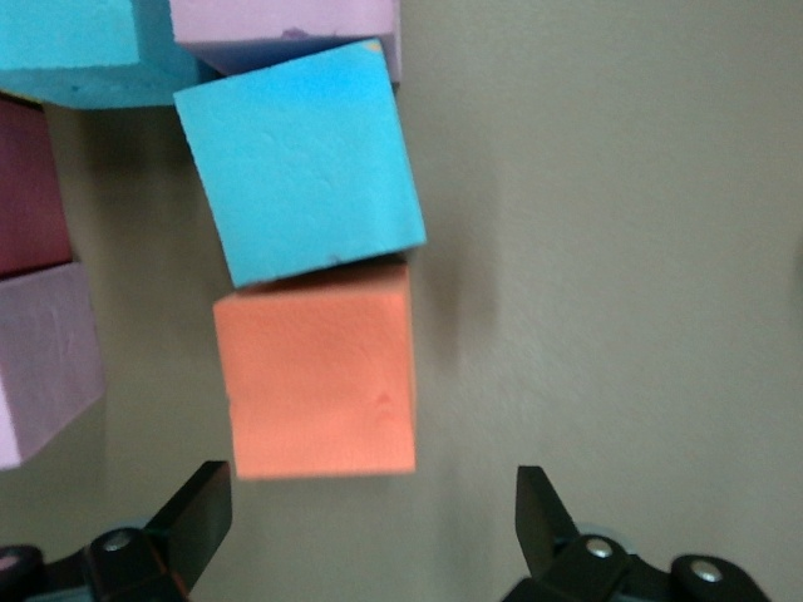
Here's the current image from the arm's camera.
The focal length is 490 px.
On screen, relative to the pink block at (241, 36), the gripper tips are lower.
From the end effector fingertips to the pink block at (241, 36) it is 14.5 cm.
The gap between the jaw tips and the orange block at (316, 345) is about 5.8 cm.
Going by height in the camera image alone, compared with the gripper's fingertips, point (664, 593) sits lower.
